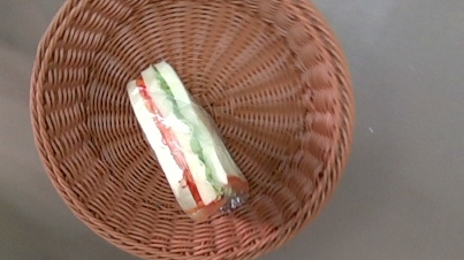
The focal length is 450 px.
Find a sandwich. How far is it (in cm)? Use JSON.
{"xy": [207, 182], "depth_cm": 34.4}
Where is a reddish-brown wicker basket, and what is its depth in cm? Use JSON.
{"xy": [253, 50], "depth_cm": 42.5}
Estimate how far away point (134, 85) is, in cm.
41.7
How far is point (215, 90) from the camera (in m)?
0.43
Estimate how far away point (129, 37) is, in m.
0.43
